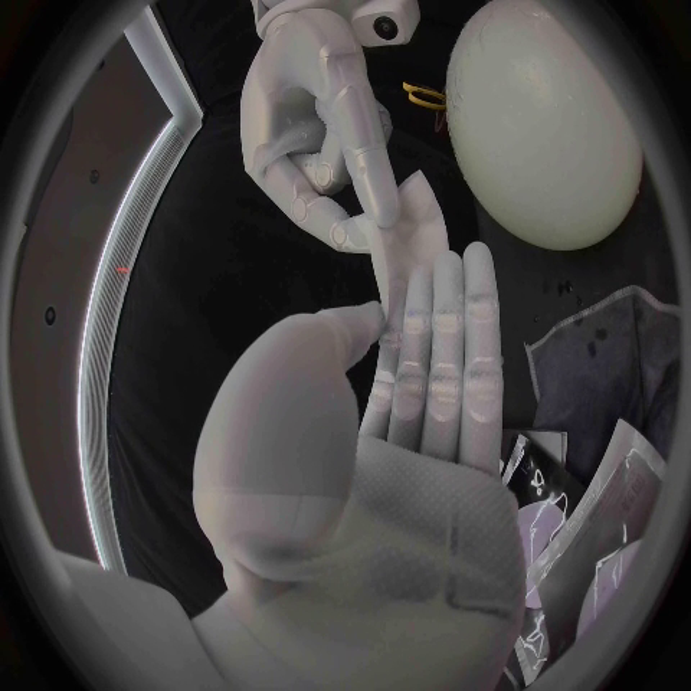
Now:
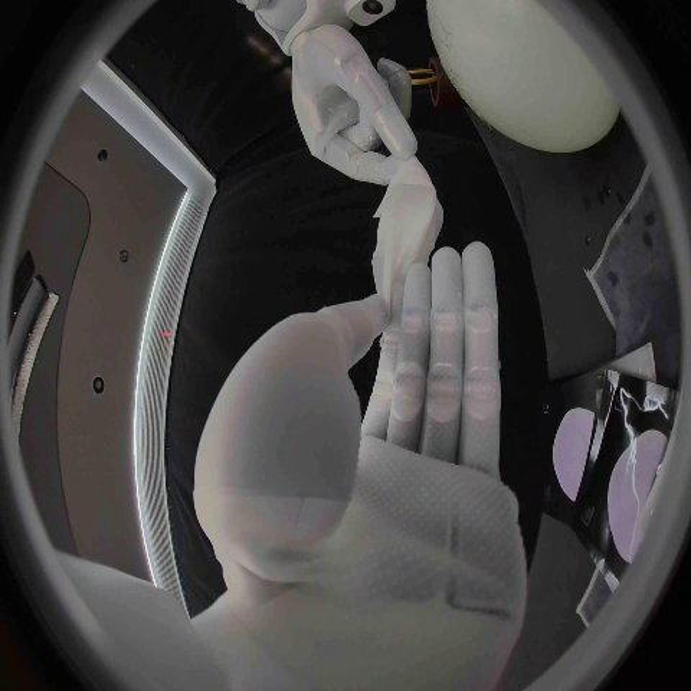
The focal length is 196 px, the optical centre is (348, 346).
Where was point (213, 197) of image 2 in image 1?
[197, 132]
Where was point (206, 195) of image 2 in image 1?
[190, 127]
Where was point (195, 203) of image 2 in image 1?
[176, 134]
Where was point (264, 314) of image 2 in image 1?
[225, 274]
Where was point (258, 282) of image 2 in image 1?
[224, 239]
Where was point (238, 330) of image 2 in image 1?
[196, 283]
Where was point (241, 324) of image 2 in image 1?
[200, 278]
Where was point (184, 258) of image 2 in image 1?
[154, 191]
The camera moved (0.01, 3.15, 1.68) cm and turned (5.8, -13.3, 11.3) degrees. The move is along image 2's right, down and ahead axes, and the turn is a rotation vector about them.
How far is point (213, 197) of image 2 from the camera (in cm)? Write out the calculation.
In image 1: (197, 132)
Lens distortion: too large to triangulate
Depth by eye ~ 105.0 cm
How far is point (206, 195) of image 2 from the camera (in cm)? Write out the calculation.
In image 1: (190, 127)
Lens distortion: too large to triangulate
Depth by eye ~ 100.2 cm
